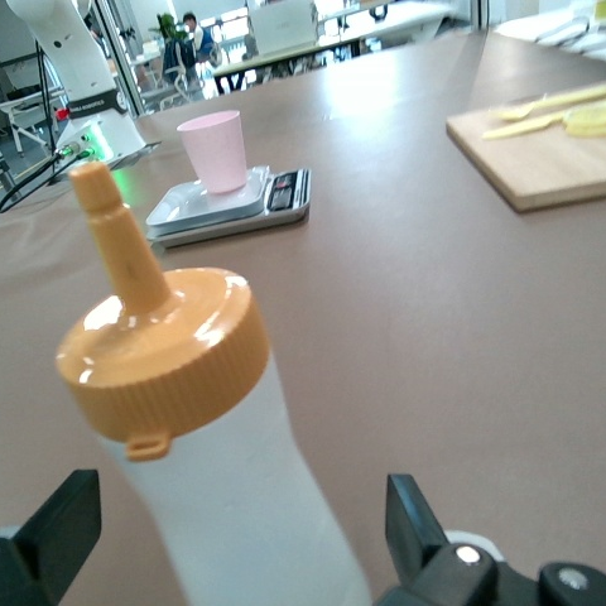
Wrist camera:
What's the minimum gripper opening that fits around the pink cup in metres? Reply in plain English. From the image, the width of the pink cup is estimated at 0.067 m.
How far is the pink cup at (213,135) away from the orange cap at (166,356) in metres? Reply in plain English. Measured point to point, the pink cup at (213,135) and the orange cap at (166,356) are 0.498 m apart.
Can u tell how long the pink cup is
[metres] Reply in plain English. The maximum extent of the pink cup is roughly 0.101 m.
